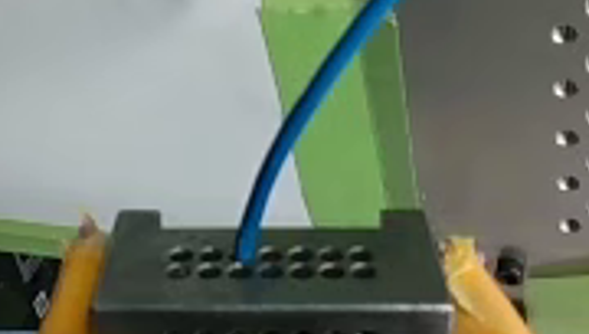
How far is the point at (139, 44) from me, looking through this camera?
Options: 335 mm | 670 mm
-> 335 mm
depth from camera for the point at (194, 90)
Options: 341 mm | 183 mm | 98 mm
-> 341 mm
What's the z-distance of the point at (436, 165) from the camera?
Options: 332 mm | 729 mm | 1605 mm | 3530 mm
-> 332 mm
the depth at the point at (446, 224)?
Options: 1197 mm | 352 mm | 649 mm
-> 352 mm
